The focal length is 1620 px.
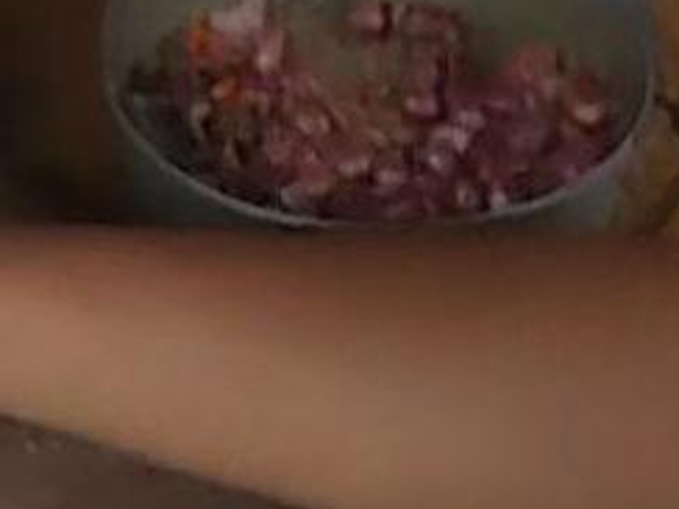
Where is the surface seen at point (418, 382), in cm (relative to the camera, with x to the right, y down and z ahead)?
(2.2, 3.5, 44.4)

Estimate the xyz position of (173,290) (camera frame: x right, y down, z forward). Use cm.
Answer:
(-4.3, 1.0, 42.5)

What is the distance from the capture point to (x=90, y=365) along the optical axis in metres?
0.416

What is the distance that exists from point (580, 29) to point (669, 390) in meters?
0.262

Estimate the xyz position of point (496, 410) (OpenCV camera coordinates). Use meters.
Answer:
(0.044, 0.043, 0.447)

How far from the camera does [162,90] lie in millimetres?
634

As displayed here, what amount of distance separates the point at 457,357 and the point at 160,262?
87mm

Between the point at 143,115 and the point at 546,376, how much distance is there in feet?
0.736

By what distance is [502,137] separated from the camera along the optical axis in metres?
0.638

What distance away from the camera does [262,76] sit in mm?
654

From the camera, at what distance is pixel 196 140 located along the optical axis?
0.625 meters

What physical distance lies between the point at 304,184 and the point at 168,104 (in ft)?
0.210

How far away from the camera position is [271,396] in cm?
43.0

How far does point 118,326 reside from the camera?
1.361 ft

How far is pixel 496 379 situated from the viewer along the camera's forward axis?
450 millimetres

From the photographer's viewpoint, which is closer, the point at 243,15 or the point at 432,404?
the point at 432,404

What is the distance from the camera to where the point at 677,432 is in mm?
449

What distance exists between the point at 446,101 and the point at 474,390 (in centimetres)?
23.4

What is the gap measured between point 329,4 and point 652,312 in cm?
28.0
